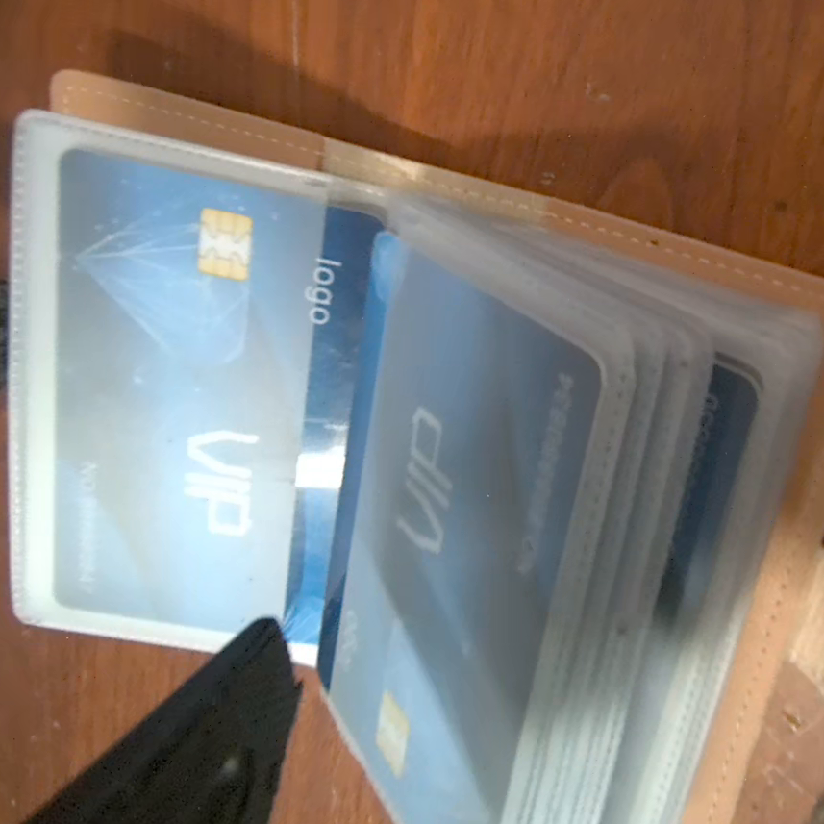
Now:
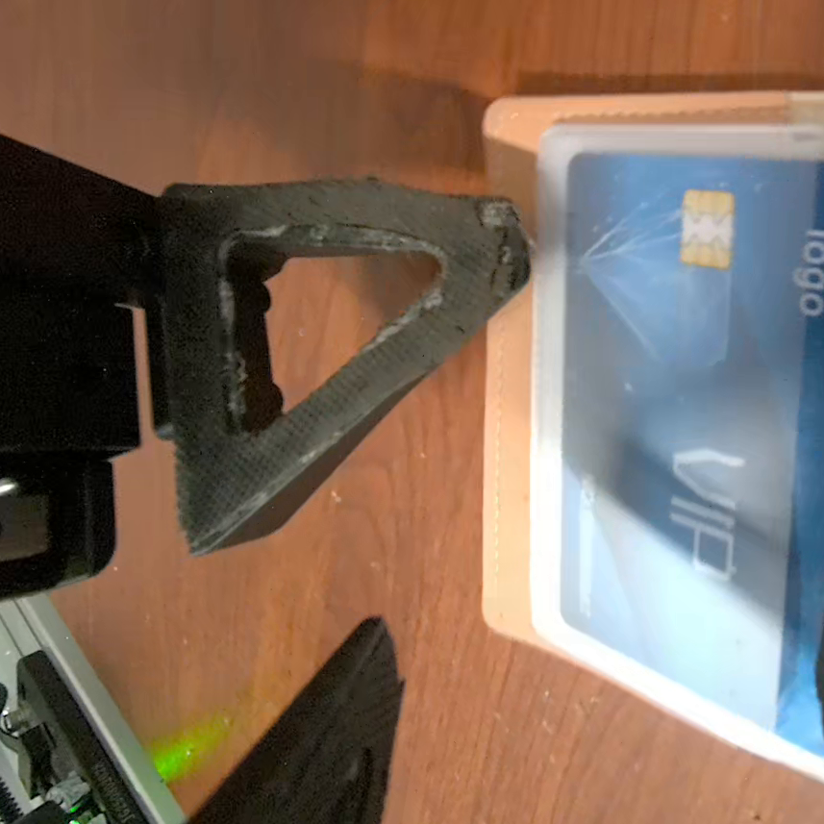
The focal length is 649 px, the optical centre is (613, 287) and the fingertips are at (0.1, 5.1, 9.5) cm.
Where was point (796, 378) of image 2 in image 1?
[304, 373]
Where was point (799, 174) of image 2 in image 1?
[311, 211]
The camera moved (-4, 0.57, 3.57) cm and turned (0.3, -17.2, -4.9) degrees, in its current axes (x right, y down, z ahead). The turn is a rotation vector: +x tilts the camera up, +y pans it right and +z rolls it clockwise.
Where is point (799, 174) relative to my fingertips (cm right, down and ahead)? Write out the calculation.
Match in image 1: (311, 211)
Lens distortion: small
Corrected for the turn = (311, 211) rotated by (-0.3, 17.2, 4.9) degrees = (531, 205)
Parallax in x = 531 − 799 = -268 px
Pixels from centre = 531 − 613 = -82 px
Depth = (focal length × move right − pixels from centre × move ahead) / parallax = (649 × (-4) − (-82) × 3.57) / (-268) = (-2596 − (-292.74)) / (-268) = -2303.26 / (-268) = 8.6 cm
Right of the camera = (x − centre x) × depth / focal length = (799 − 613) × 8.6 / 649 = 2.5 cm
Down from the camera = (y − centre y) × depth / focal length = (174 − 287) × 8.6 / 649 = -1.5 cm
From the fingertips = (right, down, depth) − fingertips = (2.5, -1.5, 8.6) − (0.1, 5.1, 9.5) = (2.4, -6.6, -0.9) cm
If I closed now, would that point be between the fingertips? no
